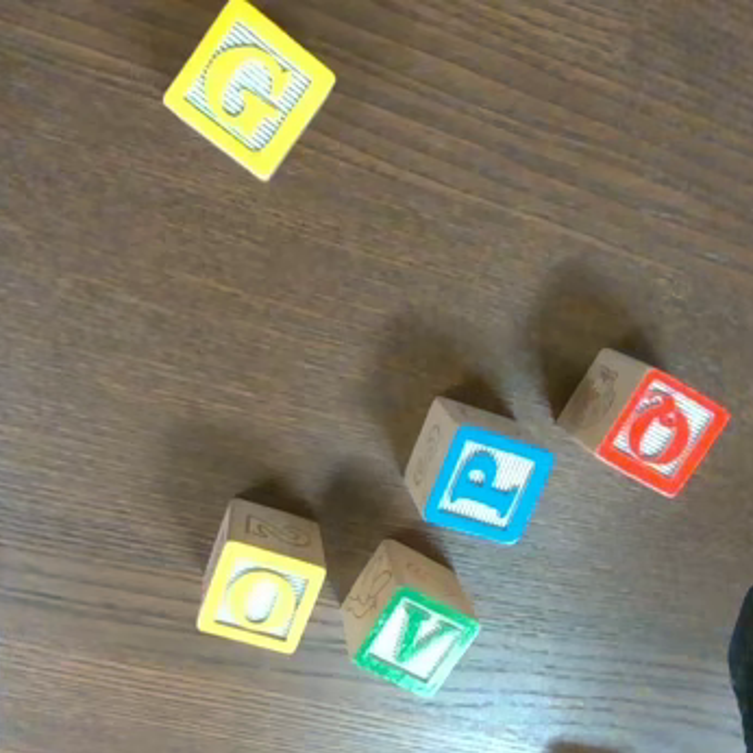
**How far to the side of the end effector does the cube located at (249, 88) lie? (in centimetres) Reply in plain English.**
The left/right gap between the gripper fingers and the cube located at (249, 88) measures 2cm left.

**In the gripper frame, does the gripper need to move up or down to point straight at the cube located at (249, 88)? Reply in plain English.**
In the tool frame, the vertical direction toward the cube located at (249, 88) is up.

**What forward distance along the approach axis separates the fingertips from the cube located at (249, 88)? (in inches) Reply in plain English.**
Along the gripper's pointing direction, the cube located at (249, 88) lies ahead of the fingertips by 4in.

